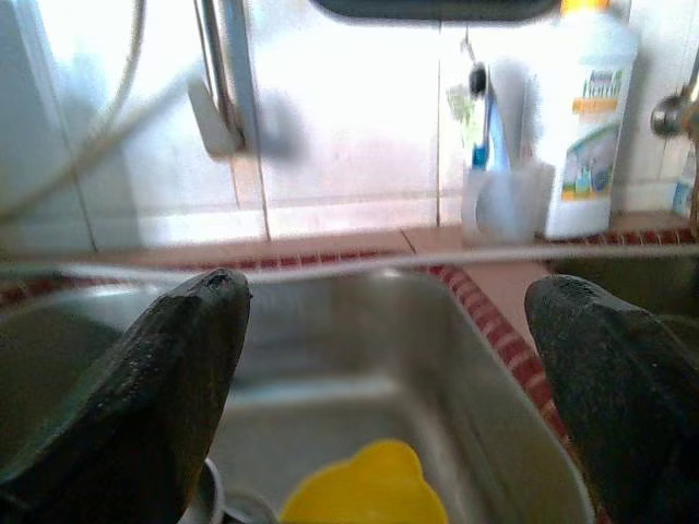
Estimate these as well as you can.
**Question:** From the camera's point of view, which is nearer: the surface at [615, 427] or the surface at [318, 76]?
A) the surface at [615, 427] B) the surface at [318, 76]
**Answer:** A)

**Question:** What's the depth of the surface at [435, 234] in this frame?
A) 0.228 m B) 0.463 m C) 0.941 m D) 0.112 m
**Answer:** B)

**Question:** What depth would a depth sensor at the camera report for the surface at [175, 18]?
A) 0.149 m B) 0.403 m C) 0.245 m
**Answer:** B)

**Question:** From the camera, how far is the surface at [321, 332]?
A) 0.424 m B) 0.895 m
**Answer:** A)

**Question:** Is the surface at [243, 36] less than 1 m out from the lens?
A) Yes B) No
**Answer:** A)

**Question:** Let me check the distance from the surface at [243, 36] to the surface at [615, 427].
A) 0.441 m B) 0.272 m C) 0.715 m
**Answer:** A)

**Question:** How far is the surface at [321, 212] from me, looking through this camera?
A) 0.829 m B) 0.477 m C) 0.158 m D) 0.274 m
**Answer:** B)

